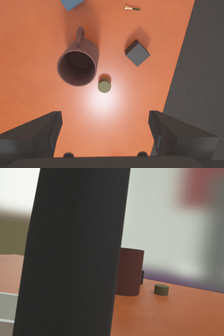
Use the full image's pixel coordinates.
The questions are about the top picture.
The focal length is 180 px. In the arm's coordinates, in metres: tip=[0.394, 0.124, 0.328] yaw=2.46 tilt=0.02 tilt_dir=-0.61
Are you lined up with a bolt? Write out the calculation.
Bolt: at (131, 8)
Going straight down, the gripper lands at: (108, 33)
Gap right in the image ≈ 0.053 m
Gap up in the image ≈ 0.058 m
Image right, in the arm's axes = (cos(yaw), sin(yaw)) = (cos(2.46), sin(2.46)) = (-0.777, 0.630)
Image up, in the arm's axes = (-sin(yaw), cos(yaw)) = (-0.630, -0.777)
Move = gap right × image right + gap up × image up = 0.053 × (-0.777, 0.630) + 0.058 × (-0.630, -0.777) = (-0.078, -0.012) m
Goal = tip + move = (0.394, 0.124) + (-0.078, -0.012) = (0.316, 0.112) m
Distance to move = √((-0.078)² + (-0.012)²) = 0.079 m
Lined up (within 0.02 m)? 0.079 ≥ 0.02, so no
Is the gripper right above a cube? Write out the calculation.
Cube: at (137, 53)
Going straight down, the gripper lands at: (108, 33)
Gap right in the image ≈ 0.069 m
Gap up in the image ≈ -0.037 m
Image right, in the arm's axes = (cos(yaw), sin(yaw)) = (cos(2.46), sin(2.46)) = (-0.777, 0.630)
Image up, in the arm's axes = (-sin(yaw), cos(yaw)) = (-0.630, -0.777)
Move = gap right × image right + gap up × image up = 0.069 × (-0.777, 0.630) + (-0.037) × (-0.630, -0.777) = (-0.030, 0.072) m
Goal = tip + move = (0.394, 0.124) + (-0.030, 0.072) = (0.364, 0.196) m
Distance to move = √((-0.030)² + 0.072²) = 0.078 m
Lined up (within 0.02 m)? 0.078 ≥ 0.02, so no
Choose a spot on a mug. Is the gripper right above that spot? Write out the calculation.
Mug: at (79, 62)
Going straight down, the gripper lands at: (108, 33)
Gap right in the image ≈ -0.076 m
Gap up in the image ≈ -0.075 m
Image right, in the arm's axes = (cos(yaw), sin(yaw)) = (cos(2.46), sin(2.46)) = (-0.777, 0.630)
Image up, in the arm's axes = (-sin(yaw), cos(yaw)) = (-0.630, -0.777)
Move = gap right × image right + gap up × image up = -0.076 × (-0.777, 0.630) + (-0.075) × (-0.630, -0.777) = (0.106, 0.010) m
Goal = tip + move = (0.394, 0.124) + (0.106, 0.010) = (0.500, 0.134) m
Distance to move = √(0.106² + 0.010²) = 0.106 m
Lined up (within 0.02 m)? 0.106 ≥ 0.02, so no
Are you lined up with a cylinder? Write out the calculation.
Cylinder: at (104, 85)
Going straight down, the gripper lands at: (108, 33)
Gap right in the image ≈ -0.009 m
Gap up in the image ≈ -0.133 m
Image right, in the arm's axes = (cos(yaw), sin(yaw)) = (cos(2.46), sin(2.46)) = (-0.777, 0.630)
Image up, in the arm's axes = (-sin(yaw), cos(yaw)) = (-0.630, -0.777)
Move = gap right × image right + gap up × image up = -0.009 × (-0.777, 0.630) + (-0.133) × (-0.630, -0.777) = (0.091, 0.098) m
Goal = tip + move = (0.394, 0.124) + (0.091, 0.098) = (0.485, 0.222) m
Distance to move = √(0.091² + 0.098²) = 0.134 m
Lined up (within 0.02 m)? 0.134 ≥ 0.02, so no
